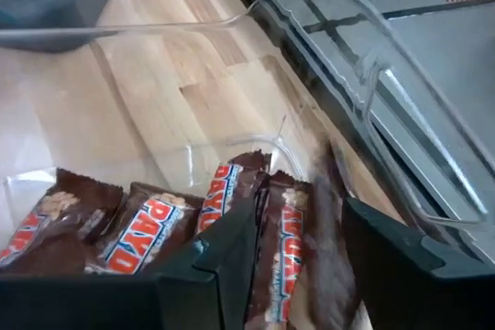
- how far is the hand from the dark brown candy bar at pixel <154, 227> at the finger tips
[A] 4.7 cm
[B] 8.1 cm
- [B]
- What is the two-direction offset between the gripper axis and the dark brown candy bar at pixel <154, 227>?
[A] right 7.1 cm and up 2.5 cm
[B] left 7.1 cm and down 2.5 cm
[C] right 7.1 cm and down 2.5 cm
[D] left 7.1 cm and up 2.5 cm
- [B]
